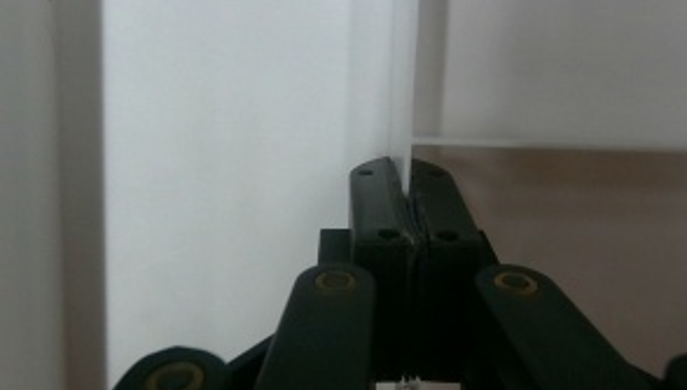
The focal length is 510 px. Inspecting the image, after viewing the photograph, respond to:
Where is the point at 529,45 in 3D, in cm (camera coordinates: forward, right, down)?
(18.9, 7.0, -5.6)

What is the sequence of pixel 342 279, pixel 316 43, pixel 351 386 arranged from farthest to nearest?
1. pixel 316 43
2. pixel 342 279
3. pixel 351 386

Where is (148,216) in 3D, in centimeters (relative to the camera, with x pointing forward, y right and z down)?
(20.0, -7.7, 0.8)

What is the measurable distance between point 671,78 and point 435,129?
0.09 meters

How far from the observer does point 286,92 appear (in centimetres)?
19.2

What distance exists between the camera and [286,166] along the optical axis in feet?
0.64

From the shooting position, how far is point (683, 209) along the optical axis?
19.3 cm

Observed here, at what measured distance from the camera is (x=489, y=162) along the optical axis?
19.3 centimetres

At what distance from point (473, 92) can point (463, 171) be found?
1.19 inches

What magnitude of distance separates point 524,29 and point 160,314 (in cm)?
18.0

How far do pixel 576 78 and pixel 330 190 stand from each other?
10.2 cm

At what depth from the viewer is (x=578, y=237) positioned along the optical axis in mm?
195

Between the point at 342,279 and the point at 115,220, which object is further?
the point at 115,220

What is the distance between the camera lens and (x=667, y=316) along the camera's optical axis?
19.7 cm

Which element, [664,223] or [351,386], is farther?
[664,223]

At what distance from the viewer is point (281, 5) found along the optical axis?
0.621 feet

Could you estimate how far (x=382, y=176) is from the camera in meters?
0.13
